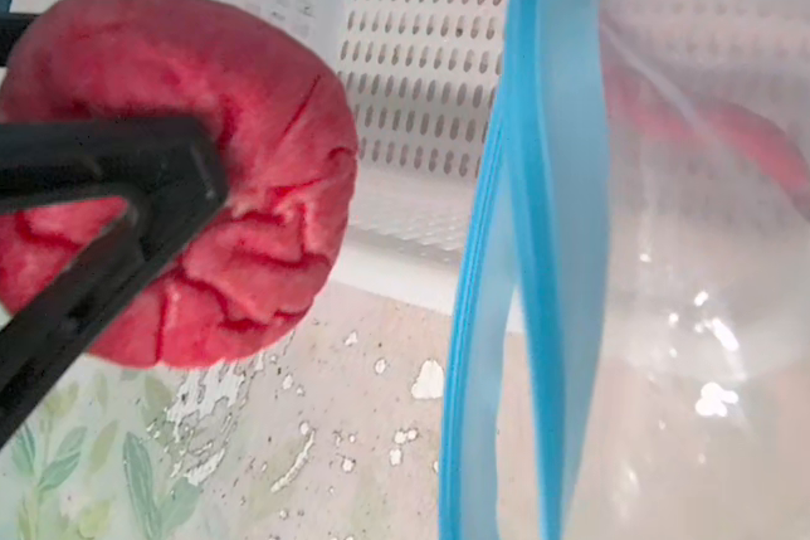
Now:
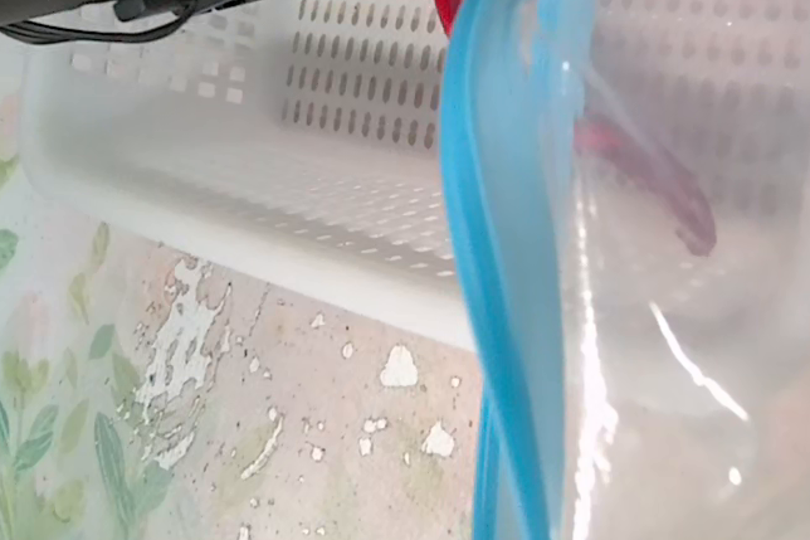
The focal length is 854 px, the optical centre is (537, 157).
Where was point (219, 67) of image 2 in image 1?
hidden
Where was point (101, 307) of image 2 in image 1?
hidden
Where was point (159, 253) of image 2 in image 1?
hidden
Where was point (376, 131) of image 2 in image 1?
[413, 161]
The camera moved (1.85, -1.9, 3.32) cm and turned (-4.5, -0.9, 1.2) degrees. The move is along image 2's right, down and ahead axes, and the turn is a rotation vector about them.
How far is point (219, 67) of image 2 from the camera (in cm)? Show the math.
Match in image 1: hidden, so can't triangulate
Depth: about 42.5 cm
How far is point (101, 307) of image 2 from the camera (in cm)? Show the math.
Match in image 1: hidden, so can't triangulate
Depth: about 50.0 cm
